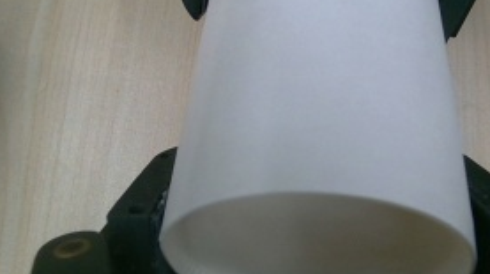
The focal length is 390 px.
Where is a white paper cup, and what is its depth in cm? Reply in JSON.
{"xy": [303, 57], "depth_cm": 6.5}
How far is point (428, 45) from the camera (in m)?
0.073
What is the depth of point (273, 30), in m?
0.068
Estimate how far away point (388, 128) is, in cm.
6.1
